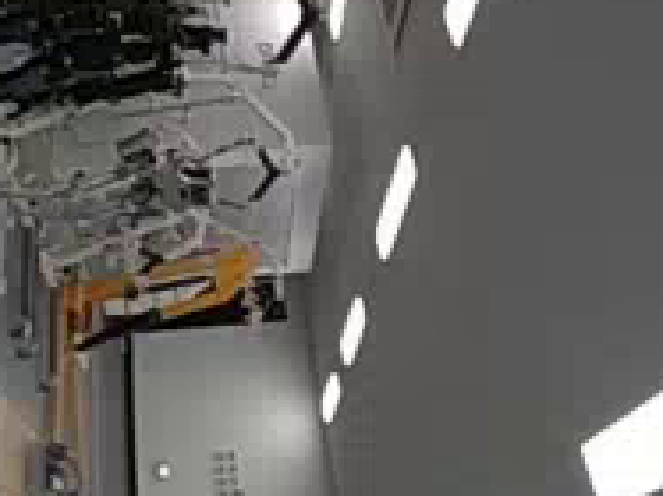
> Guess how far pixel 618,387 is from the lens.
Roughly 3.08 meters.
> Kindly provide the distance between pixel 469,26 and pixel 313,348.
5.54 meters
> Let me know the depth of pixel 469,26.
About 4.27 meters.
> Which one is closer up, pixel 561,58 or pixel 661,320?
Pixel 661,320 is the nearer one.
> Quick check: how far is pixel 65,285 from pixel 561,58?
That's roughly 4.11 meters.
> the depth at pixel 313,348?
Somewhere near 9.20 meters.
